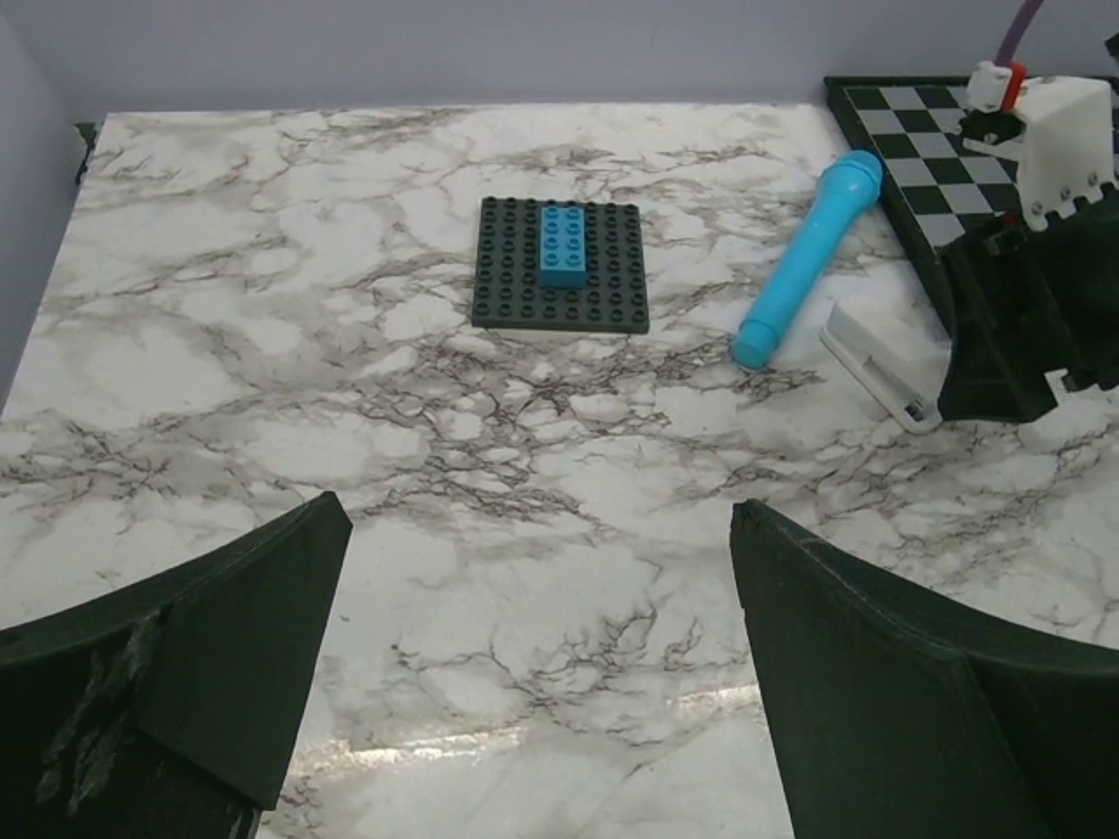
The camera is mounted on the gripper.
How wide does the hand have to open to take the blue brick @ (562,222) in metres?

0.032 m

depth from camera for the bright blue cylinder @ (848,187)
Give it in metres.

0.541 m

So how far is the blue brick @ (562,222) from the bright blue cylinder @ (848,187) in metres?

0.233 m

